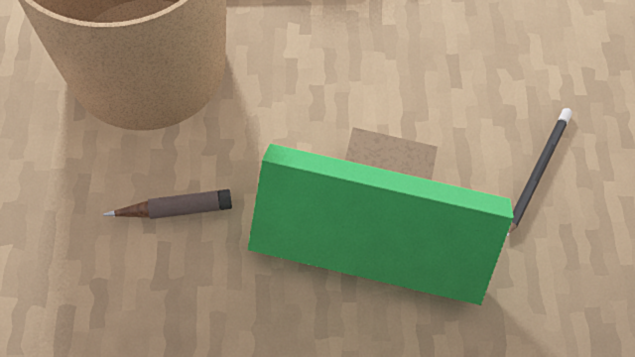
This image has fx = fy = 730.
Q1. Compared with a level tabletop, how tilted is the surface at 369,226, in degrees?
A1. about 53°

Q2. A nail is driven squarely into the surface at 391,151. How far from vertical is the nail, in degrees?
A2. about 0°

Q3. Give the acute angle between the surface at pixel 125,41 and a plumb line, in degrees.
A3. about 1°

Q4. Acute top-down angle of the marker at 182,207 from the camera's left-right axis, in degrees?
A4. about 9°

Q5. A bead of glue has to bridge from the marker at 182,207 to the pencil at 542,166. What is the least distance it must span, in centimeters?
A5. about 20.2 centimeters

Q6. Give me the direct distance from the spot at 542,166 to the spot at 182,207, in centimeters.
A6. about 27.3 centimeters

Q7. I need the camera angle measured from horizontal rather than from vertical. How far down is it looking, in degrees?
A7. about 65°

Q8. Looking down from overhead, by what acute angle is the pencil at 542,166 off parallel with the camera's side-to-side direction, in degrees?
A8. about 60°

